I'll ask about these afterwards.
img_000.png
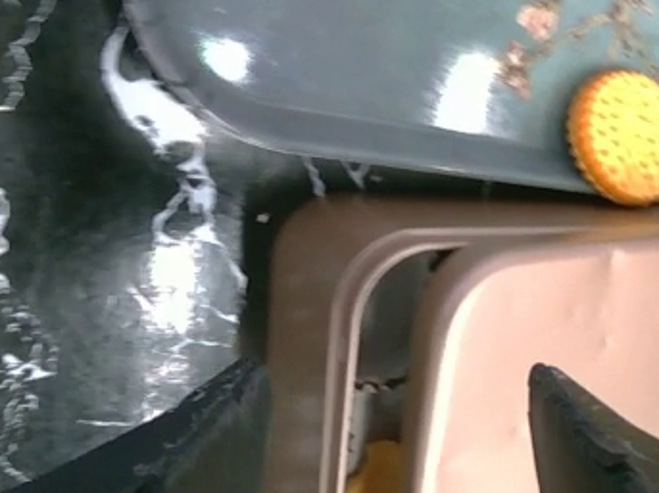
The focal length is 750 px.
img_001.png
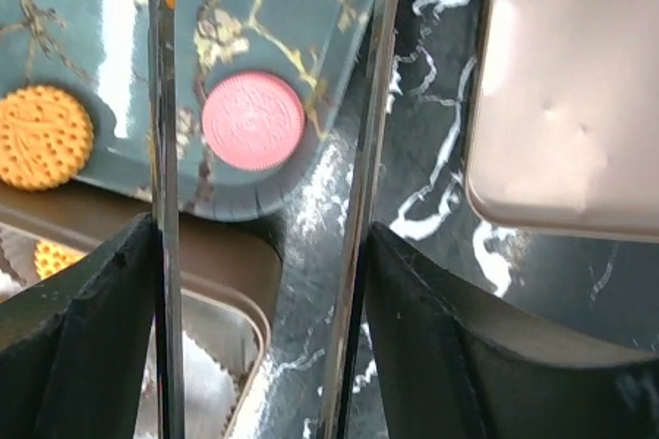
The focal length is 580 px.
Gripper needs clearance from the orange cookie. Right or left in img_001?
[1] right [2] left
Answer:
1
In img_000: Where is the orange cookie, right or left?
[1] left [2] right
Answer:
2
